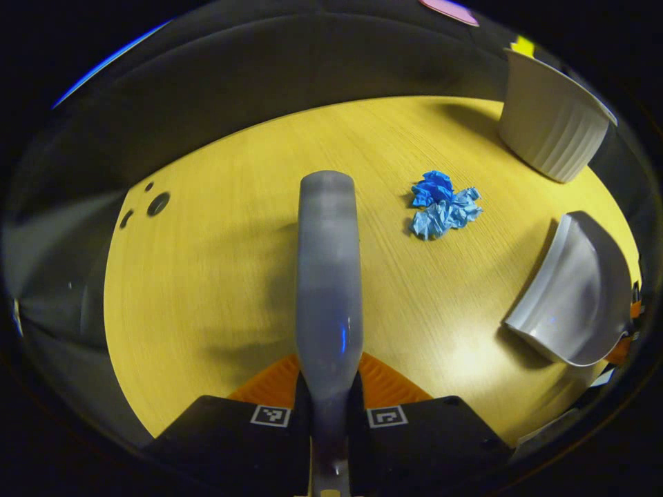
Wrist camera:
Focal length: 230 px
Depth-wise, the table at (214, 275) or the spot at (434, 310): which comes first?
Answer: the spot at (434, 310)
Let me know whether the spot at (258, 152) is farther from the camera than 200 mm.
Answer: yes
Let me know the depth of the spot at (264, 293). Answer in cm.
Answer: about 18.8 cm
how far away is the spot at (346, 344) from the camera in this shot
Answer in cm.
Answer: about 10.1 cm
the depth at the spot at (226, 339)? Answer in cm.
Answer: about 16.8 cm
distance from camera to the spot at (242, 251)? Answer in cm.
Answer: about 21.0 cm
